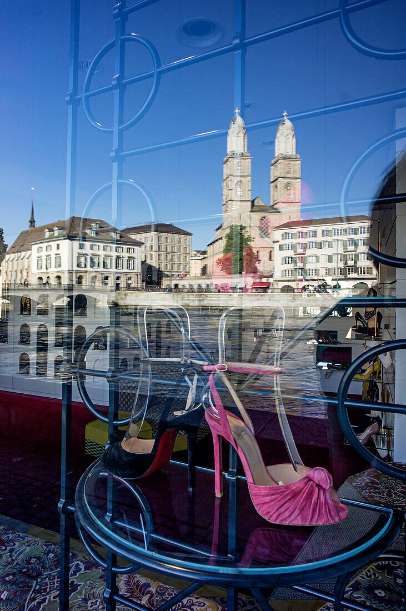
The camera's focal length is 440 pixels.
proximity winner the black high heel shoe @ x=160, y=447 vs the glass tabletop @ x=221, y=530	the glass tabletop
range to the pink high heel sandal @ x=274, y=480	21.3in
